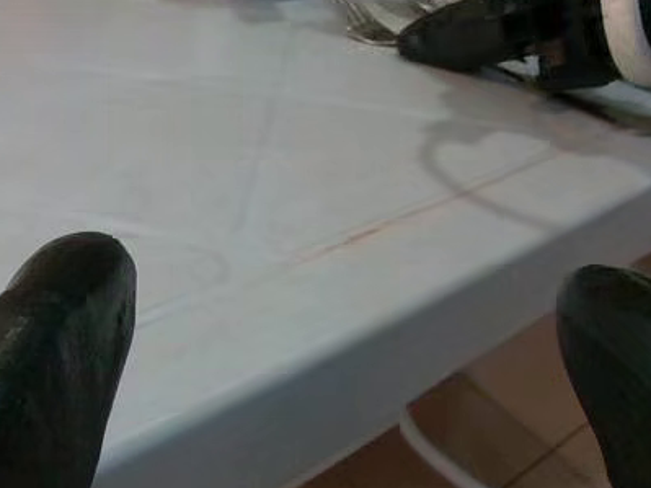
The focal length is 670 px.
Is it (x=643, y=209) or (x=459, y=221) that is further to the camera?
(x=643, y=209)

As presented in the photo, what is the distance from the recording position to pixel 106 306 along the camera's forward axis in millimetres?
87

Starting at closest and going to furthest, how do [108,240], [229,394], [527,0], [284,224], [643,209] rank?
[108,240]
[229,394]
[284,224]
[643,209]
[527,0]

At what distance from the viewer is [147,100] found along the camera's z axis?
0.880ft

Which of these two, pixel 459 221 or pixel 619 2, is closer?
pixel 459 221

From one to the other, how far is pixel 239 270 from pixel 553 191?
11.3 centimetres

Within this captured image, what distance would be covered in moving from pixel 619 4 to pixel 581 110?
0.04m

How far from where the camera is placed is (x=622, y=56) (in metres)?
0.26

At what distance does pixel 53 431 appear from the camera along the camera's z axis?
68 mm

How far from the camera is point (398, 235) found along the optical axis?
0.20 meters

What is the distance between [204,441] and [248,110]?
0.15m

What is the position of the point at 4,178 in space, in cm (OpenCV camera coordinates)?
(-10.7, -2.2, 21.5)

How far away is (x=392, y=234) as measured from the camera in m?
0.20

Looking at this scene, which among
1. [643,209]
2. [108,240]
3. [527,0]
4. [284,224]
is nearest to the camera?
[108,240]

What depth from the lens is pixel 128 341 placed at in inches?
3.94

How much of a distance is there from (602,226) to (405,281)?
0.08 meters

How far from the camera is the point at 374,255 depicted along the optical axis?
0.19 m

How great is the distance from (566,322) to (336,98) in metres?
0.19

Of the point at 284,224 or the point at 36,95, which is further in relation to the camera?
the point at 36,95

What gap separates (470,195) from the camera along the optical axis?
221mm

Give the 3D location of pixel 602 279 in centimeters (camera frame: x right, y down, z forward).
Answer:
(3.9, 0.5, 9.5)

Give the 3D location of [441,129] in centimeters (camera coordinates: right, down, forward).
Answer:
(4.5, -4.5, 25.8)

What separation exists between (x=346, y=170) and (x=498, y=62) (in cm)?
12.0
